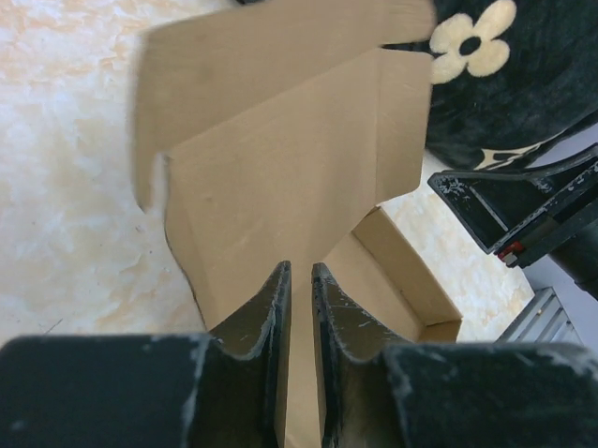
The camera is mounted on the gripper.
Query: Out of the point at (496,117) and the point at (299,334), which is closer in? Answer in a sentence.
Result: Of the two, the point at (496,117) and the point at (299,334), the one nearest the camera is the point at (299,334).
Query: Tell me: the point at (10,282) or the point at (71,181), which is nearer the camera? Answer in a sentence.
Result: Between the point at (10,282) and the point at (71,181), the one that comes first in depth is the point at (10,282).
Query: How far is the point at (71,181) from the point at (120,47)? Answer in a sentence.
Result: The point at (71,181) and the point at (120,47) are 6.9 in apart.
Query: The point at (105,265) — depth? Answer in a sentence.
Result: The point at (105,265) lies at roughly 12.8 in from the camera.
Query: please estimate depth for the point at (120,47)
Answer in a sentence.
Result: From the viewpoint of this photo, the point at (120,47) is 16.1 in away.
